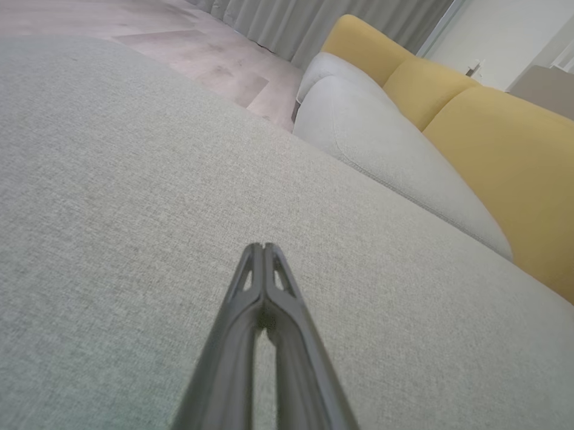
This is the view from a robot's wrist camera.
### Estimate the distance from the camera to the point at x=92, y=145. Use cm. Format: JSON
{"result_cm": 19.8}

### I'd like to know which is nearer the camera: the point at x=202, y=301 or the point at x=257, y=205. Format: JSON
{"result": "point at x=202, y=301"}

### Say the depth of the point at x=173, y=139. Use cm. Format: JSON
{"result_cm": 25.0}

